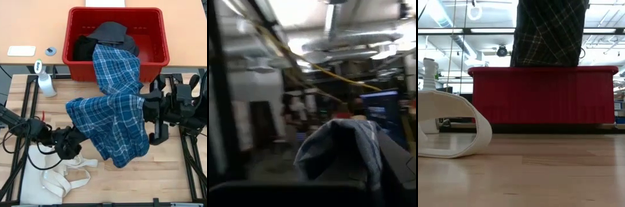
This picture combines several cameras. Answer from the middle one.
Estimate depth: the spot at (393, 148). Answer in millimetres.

I'd estimate 78 millimetres.

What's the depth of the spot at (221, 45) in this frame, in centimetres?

60.3 centimetres from the camera.

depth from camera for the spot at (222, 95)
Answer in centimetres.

About 60.2 centimetres.

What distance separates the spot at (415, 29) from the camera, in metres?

Somewhere near 4.344 metres.

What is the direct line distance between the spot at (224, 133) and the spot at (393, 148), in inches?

About 23.2 inches.

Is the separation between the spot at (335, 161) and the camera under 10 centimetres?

yes

